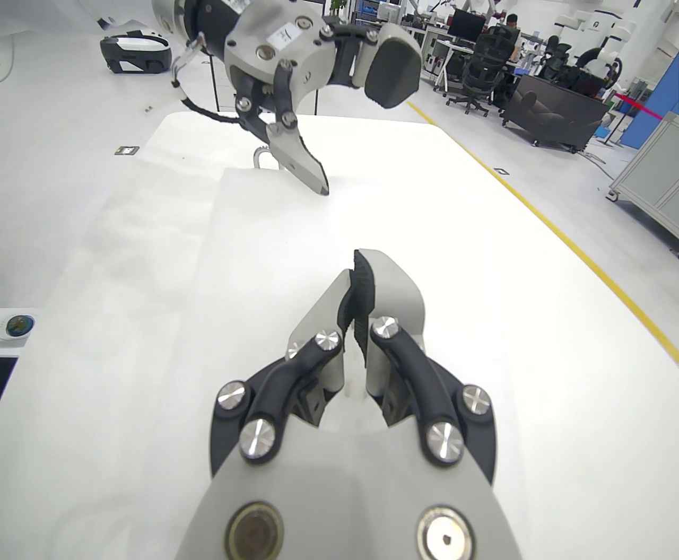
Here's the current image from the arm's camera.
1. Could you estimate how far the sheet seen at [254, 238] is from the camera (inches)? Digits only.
10.9
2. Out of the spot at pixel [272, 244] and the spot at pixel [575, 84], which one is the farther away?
spot at pixel [575, 84]
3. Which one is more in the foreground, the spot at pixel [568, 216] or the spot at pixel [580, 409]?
spot at pixel [580, 409]
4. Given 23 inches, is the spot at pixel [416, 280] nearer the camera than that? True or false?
True.
